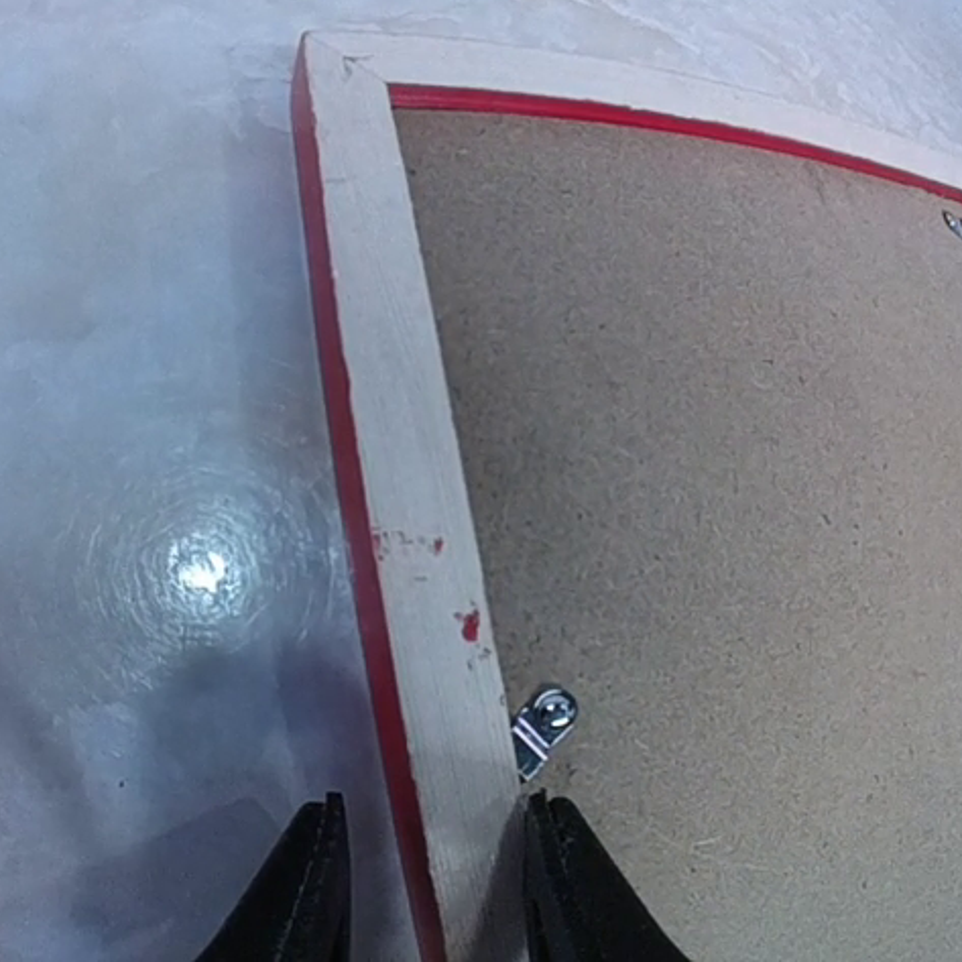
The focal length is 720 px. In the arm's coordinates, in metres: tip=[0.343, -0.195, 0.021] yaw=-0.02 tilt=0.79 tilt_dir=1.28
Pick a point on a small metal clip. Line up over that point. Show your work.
Small metal clip: at (548, 718)
Going straight down, the gripper lands at: (433, 830)
Gap right in the picture ≈ 0.021 m
Gap up in the picture ≈ 0.015 m
Picture right, in the arm's axes = (cos(yaw), sin(yaw)) = (cos(-0.02), sin(-0.02)) = (1.000, -0.020)
Picture up, in the arm's axes = (-sin(yaw), cos(yaw)) = (0.020, 1.000)
Move = gap right * picture right + gap up * picture up = 0.021 * (1.000, -0.020) + 0.015 * (0.020, 1.000) = (0.021, 0.015) m
Target = tip + move = (0.343, -0.195) + (0.021, 0.015) = (0.364, -0.180) m
Distance to move = sqrt(0.021^2 + 0.015^2) = 0.026 m
Lined up before the move (within 0.02 m)? 0.026 >= 0.02, so no
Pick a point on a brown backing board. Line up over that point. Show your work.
Brown backing board: at (763, 413)
Going straight down, the gripper lands at: (433, 830)
Gap right in the picture ≈ 0.074 m
Gap up in the picture ≈ 0.072 m
Picture right, in the arm's axes = (cos(yaw), sin(yaw)) = (cos(-0.02), sin(-0.02)) = (1.000, -0.020)
Picture up, in the arm's axes = (-sin(yaw), cos(yaw)) = (0.020, 1.000)
Move = gap right * picture right + gap up * picture up = 0.074 * (1.000, -0.020) + 0.072 * (0.020, 1.000) = (0.075, 0.071) m
Target = tip + move = (0.343, -0.195) + (0.075, 0.071) = (0.418, -0.124) m
Distance to move = sqrt(0.075^2 + 0.071^2) = 0.103 m
Lined up before the move (within 0.02 m)? 0.103 >= 0.02, so no
